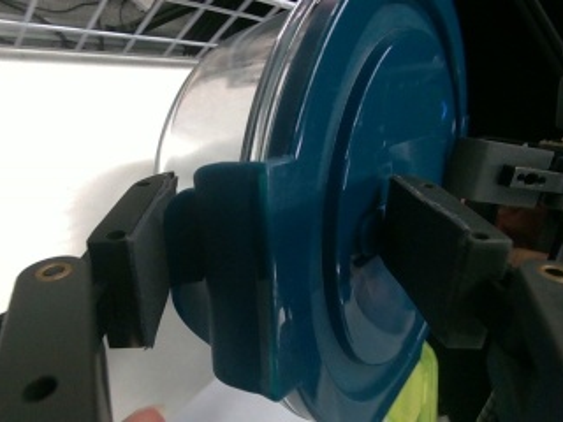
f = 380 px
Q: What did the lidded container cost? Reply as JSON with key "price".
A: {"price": "can't tell from the photo"}
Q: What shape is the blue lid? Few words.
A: Round, with a tab
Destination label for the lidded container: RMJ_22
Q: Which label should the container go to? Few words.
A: RMJ_22
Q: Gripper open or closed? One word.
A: Open
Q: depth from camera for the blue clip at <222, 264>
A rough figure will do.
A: 0.08 metres.
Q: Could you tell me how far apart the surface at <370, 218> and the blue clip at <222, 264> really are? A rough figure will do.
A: 0.05 metres.
